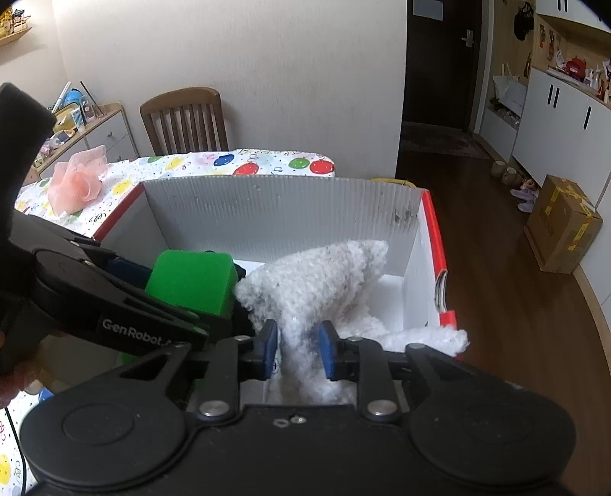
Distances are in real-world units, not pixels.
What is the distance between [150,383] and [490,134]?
2.865m

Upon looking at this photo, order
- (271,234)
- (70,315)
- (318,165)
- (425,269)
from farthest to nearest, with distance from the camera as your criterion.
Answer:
1. (318,165)
2. (271,234)
3. (425,269)
4. (70,315)

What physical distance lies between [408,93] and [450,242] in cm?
168.7

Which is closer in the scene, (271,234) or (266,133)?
(271,234)

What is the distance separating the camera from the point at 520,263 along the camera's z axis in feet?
3.884

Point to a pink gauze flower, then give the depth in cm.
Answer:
(76,183), 40.0 cm

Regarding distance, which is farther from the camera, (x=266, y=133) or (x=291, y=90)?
(x=266, y=133)

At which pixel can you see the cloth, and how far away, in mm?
[321,282], 165 mm

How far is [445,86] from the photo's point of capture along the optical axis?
2036mm

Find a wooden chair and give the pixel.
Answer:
(183, 118)

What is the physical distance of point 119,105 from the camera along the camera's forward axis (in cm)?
101.0

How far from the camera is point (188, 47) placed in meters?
0.852

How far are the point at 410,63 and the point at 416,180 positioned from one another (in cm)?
125.3

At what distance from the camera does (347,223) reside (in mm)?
245

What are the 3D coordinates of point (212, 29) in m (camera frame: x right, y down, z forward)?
(-0.339, -0.899, 0.799)

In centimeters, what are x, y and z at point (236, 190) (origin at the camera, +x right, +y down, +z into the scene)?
(-5.6, -6.2, 24.5)

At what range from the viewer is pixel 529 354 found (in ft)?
2.783

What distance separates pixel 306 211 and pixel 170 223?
153 mm

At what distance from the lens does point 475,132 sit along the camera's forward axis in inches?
86.69

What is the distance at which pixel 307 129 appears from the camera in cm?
111.5
